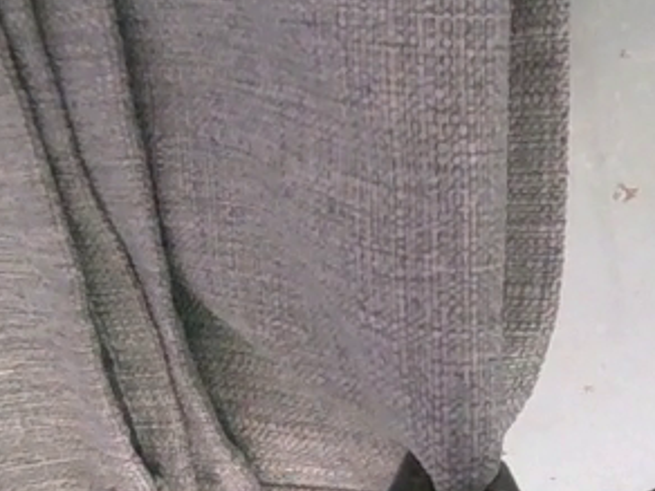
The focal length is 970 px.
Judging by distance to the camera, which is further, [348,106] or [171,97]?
[171,97]

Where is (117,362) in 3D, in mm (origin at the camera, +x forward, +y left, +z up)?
(183, 38, -22)

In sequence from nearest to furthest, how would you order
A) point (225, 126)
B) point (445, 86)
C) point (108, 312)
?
point (445, 86), point (225, 126), point (108, 312)

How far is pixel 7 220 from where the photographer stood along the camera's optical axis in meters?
0.171

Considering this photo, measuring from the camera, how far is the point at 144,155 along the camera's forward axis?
0.549ft

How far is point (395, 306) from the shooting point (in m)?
0.122

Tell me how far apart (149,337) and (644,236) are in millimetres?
95

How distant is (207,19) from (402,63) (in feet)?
0.152

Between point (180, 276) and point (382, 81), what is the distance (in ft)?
0.240

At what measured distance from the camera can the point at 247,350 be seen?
18.1 cm

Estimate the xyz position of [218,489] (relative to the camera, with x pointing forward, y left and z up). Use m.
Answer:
(0.193, 0.021, -0.049)

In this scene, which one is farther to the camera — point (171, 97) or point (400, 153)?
point (171, 97)

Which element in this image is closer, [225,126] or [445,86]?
[445,86]

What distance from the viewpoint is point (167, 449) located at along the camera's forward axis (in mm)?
190

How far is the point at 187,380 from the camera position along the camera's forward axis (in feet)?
0.596

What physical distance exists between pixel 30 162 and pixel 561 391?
11.0 cm

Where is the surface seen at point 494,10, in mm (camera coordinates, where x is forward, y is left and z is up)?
(109, -19, 26)

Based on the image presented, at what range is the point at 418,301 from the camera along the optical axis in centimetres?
11.9

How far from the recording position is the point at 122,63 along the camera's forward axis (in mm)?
160

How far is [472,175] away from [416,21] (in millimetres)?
18

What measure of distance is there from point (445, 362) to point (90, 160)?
7.7cm

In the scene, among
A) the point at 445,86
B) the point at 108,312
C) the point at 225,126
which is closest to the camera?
the point at 445,86

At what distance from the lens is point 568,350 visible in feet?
0.632
